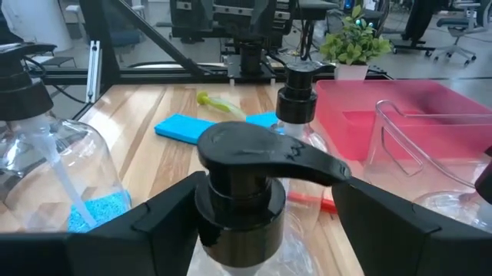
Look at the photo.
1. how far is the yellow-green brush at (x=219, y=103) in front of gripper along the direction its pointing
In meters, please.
0.420
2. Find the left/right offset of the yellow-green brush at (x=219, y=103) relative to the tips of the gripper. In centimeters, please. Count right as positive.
-6.4
